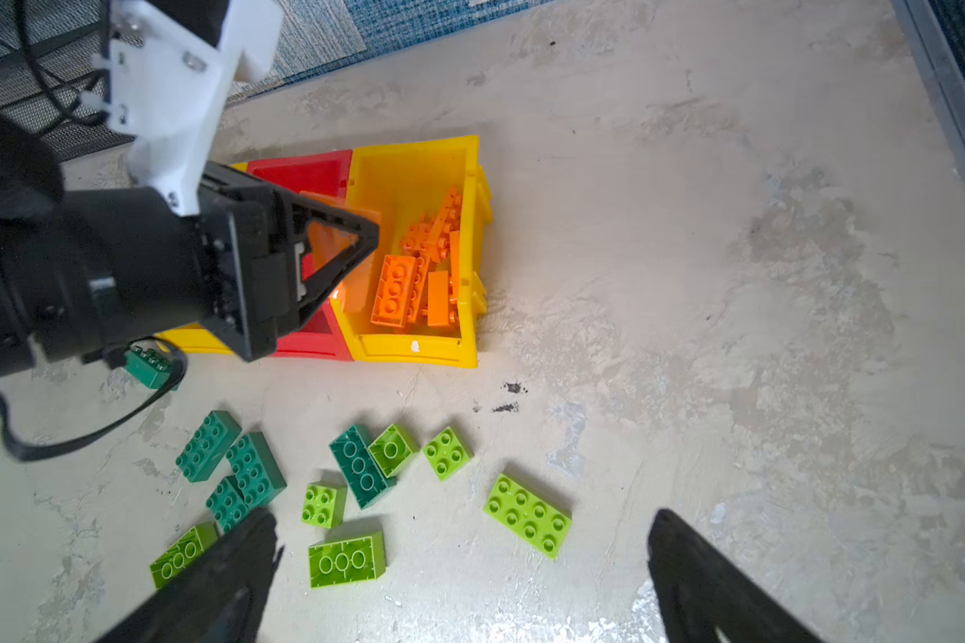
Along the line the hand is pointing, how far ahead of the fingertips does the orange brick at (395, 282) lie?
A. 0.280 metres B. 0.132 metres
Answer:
A
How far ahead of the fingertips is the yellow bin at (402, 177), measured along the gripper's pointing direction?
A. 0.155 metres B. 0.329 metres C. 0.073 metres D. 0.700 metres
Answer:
B
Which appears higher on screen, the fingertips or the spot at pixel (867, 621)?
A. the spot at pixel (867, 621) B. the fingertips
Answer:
B
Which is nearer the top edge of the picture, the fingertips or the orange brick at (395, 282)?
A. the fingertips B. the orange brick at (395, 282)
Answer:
B
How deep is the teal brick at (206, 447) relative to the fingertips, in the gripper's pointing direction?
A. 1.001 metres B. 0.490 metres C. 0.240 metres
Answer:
C
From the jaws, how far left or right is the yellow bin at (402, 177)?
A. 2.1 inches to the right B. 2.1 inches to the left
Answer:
B
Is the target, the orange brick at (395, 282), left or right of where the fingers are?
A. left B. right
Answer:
A
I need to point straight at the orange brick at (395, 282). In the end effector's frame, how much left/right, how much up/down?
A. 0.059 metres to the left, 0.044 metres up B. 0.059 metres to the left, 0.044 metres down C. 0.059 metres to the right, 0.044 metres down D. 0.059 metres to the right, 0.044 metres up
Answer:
B
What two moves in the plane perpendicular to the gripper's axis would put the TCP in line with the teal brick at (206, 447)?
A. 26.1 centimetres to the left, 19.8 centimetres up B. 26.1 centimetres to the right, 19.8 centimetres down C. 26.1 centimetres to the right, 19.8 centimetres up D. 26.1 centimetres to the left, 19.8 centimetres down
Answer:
D
